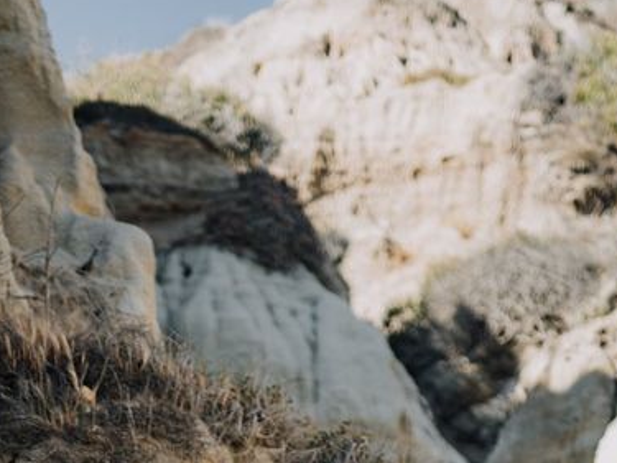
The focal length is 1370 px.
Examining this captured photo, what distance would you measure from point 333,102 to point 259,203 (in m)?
7.81

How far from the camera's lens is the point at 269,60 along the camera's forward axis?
88.9 feet

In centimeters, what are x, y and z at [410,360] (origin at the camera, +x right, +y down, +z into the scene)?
(154, 194, 2088)

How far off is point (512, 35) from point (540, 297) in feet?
26.9

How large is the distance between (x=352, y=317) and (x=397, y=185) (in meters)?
8.12

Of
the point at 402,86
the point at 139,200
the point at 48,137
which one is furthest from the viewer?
the point at 402,86

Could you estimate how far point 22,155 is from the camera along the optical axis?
1122 cm

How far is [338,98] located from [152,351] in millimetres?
18186

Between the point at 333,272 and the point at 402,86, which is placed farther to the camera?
the point at 402,86

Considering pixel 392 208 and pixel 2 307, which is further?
pixel 392 208

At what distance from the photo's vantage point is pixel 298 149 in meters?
24.8

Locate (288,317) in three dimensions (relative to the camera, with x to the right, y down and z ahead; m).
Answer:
(-0.23, 1.00, 16.12)

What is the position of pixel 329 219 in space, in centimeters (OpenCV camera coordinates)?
(38, -20, 2428)

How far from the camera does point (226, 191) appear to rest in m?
18.3

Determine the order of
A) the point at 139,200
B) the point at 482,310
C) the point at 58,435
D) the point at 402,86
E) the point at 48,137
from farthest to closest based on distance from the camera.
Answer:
the point at 402,86 > the point at 482,310 > the point at 139,200 > the point at 48,137 > the point at 58,435

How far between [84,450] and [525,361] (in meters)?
14.3

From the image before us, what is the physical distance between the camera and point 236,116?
25.1 meters

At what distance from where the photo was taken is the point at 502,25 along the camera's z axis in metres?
28.2

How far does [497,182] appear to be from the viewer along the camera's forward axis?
941 inches

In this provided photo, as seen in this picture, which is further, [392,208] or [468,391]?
[392,208]

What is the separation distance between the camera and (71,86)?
84.7 ft

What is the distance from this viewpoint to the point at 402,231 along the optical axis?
78.7 ft

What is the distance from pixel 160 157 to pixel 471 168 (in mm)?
7667
